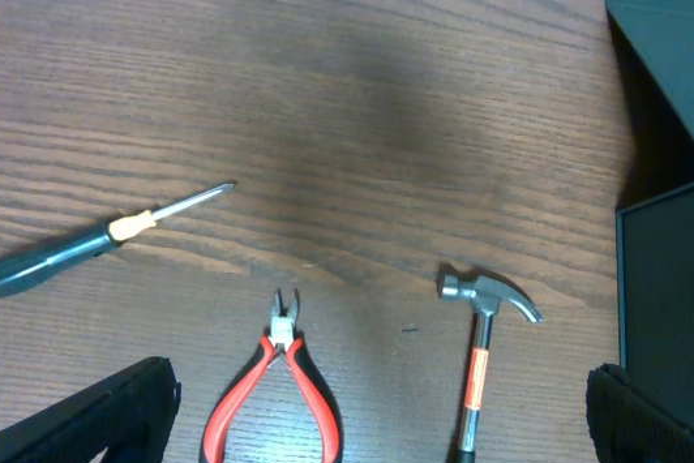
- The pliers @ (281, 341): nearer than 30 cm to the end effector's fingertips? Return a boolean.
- True
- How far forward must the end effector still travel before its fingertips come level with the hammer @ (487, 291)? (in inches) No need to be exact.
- 6 in
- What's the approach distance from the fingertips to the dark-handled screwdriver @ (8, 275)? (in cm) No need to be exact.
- 13 cm
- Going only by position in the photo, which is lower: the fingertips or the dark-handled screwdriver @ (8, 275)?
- The fingertips
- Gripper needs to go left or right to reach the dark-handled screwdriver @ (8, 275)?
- Left
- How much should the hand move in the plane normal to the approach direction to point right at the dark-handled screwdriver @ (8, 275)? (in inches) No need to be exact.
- Left by 8 in, then down by 2 in
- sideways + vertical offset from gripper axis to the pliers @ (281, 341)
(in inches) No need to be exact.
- Left by 2 in, then down by 4 in
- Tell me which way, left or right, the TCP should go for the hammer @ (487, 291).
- Right
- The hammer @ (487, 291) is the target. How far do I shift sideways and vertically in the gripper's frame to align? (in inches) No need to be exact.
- Right by 3 in, then down by 3 in
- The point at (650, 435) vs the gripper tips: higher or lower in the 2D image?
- Lower
